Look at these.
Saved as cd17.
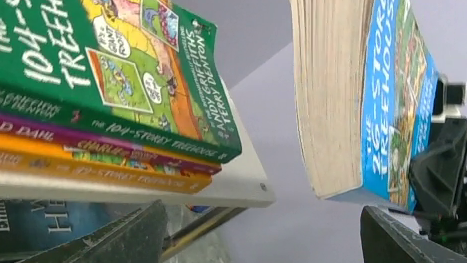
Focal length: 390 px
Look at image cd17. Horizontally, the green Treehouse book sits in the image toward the left.
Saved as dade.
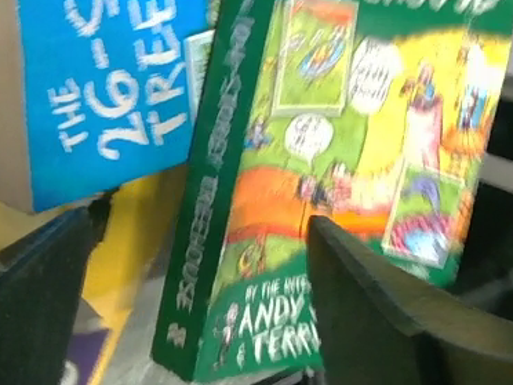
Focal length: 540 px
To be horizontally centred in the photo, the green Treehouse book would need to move left.
